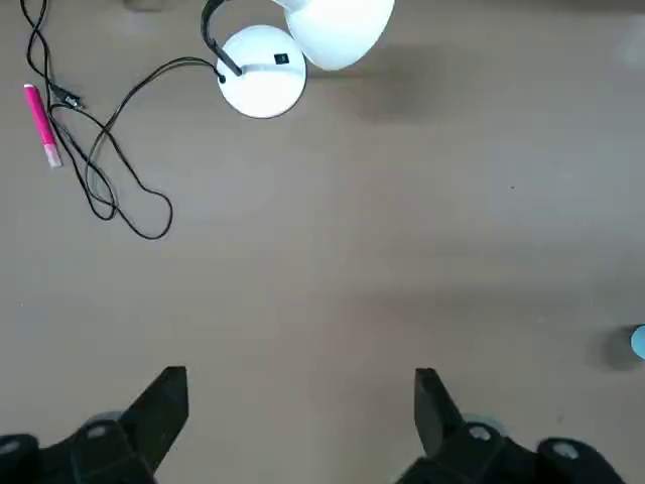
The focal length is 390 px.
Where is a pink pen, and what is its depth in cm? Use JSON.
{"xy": [32, 95], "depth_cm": 60.7}
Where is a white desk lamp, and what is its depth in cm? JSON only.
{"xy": [260, 65], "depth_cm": 59.4}
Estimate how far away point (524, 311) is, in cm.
64.0
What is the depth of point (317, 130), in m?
0.619
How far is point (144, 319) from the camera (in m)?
0.653
